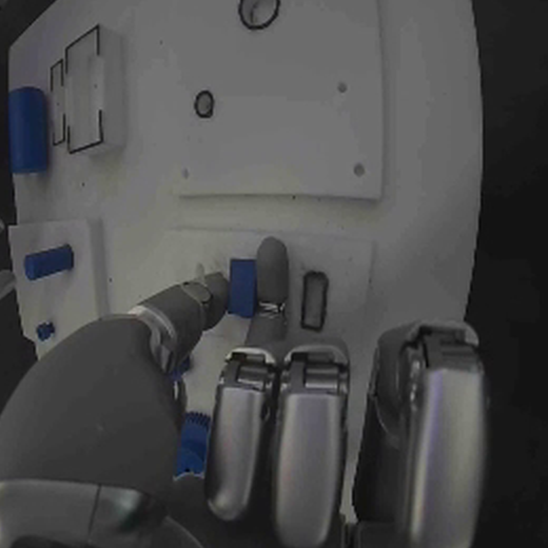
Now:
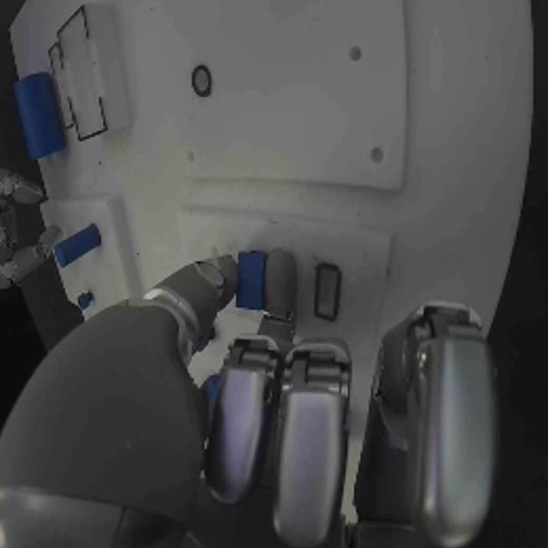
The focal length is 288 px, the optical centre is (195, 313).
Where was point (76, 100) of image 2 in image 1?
[73, 114]
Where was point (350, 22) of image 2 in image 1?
[340, 63]
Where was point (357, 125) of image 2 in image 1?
[343, 145]
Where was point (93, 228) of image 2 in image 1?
[67, 248]
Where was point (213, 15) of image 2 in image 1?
[222, 49]
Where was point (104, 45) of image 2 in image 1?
[111, 65]
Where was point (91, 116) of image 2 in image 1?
[87, 130]
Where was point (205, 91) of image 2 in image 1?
[207, 114]
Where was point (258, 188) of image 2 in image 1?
[247, 207]
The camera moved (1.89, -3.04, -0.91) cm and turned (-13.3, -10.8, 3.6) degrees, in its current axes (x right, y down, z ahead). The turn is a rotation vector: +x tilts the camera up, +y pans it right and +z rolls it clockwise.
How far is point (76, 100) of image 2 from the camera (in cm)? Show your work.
Match in image 1: (73, 114)
Lens distortion: too large to triangulate
Estimated depth ≈ 17.4 cm
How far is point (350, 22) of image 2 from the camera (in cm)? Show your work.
Match in image 1: (340, 63)
Lens distortion: too large to triangulate
Estimated depth ≈ 7.2 cm
